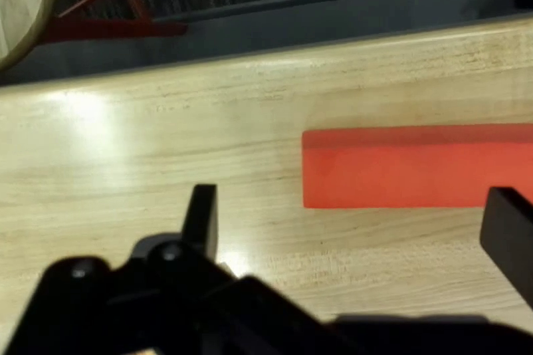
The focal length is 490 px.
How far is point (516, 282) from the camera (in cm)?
14.2
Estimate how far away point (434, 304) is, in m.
0.325
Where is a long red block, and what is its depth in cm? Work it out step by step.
Pixel: (435, 173)
Endpoints: (449, 125), (450, 207)
Apparent span = √((450 - 449)² + (207 - 125)²) = 82 px
Real span ≈ 4.8 cm
Depth = focal length · real span / apparent span = 490 · 4.8 / 82 = 28.7 cm
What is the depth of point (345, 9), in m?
1.264
